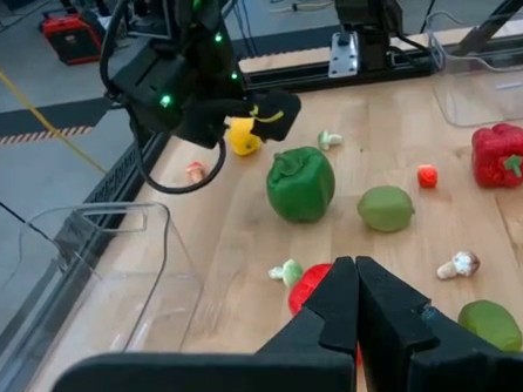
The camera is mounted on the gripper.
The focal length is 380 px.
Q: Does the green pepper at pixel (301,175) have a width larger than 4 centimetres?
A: yes
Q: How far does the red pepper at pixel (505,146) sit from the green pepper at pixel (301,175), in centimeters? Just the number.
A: 22.6
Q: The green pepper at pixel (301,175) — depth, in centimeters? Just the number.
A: 41.5
